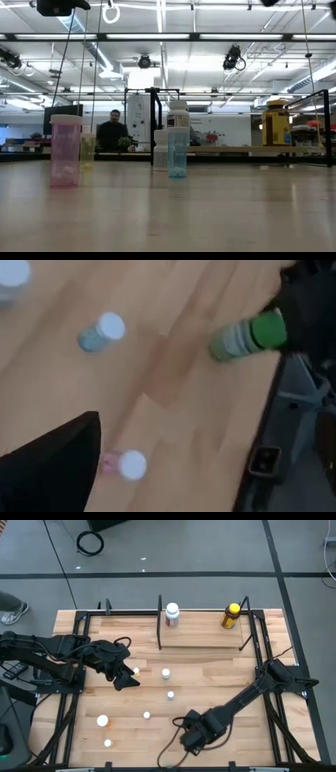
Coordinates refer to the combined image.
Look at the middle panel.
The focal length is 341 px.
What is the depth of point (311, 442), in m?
2.03
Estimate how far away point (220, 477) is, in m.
0.46
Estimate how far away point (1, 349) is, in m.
0.32
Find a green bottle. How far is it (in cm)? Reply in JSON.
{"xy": [248, 338], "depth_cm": 42.5}
